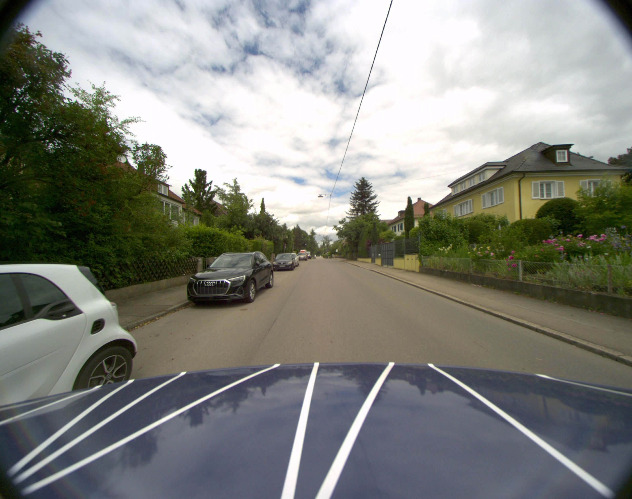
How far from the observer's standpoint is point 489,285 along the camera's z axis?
7.72 m

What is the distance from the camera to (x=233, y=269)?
8553mm

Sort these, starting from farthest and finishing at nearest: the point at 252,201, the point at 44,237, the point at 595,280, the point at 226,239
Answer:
the point at 252,201, the point at 226,239, the point at 595,280, the point at 44,237

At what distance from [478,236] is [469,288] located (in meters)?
6.40

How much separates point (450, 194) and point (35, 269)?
3508 centimetres

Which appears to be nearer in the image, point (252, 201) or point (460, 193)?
point (460, 193)

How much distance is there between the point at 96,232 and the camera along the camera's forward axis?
5.95 metres

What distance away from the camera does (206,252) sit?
1320cm

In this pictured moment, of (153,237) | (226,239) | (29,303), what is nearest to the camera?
(29,303)

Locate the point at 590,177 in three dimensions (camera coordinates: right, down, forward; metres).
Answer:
(21.70, -5.88, 17.63)

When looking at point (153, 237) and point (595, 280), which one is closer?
point (595, 280)

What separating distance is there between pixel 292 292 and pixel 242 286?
299cm

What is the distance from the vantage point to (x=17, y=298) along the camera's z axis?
1817 mm

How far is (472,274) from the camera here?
866 cm

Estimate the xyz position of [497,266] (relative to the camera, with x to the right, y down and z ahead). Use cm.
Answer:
(652, 52, 803)

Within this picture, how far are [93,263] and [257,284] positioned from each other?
4.38 meters

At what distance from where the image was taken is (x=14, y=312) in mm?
1859

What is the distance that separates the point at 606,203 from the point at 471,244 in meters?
6.21

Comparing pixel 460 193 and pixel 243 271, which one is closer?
pixel 243 271

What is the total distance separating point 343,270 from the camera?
1787 centimetres

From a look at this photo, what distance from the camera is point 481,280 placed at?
811 centimetres

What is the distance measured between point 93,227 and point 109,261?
0.98 meters

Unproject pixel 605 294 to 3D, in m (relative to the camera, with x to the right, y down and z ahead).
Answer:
(6.24, 0.92, 4.80)
